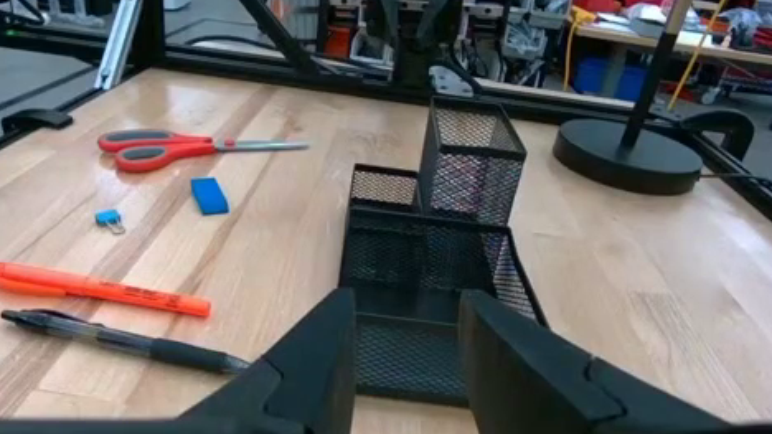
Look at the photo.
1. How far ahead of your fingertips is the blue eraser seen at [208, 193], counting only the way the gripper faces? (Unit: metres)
about 0.304 meters
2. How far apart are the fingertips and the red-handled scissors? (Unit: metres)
about 0.422 meters
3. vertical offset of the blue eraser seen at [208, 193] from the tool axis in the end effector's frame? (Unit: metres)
down 0.075 meters
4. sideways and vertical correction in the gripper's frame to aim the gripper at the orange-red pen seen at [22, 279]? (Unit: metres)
left 0.204 meters; down 0.087 meters
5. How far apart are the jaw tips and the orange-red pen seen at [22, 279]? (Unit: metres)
about 0.286 meters
